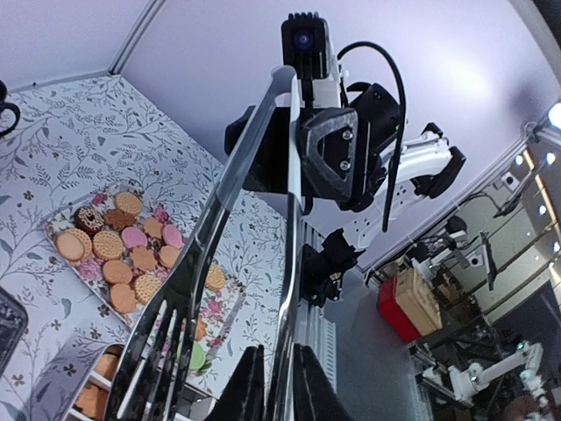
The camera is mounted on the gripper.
From the camera's view, which side of the orange cookie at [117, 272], left or right, is farther from the gripper?
Left
If the photo were mistakenly rotated 180 degrees and then flipped left-to-right, which side of centre would the orange cookie be on, right or left?
Left
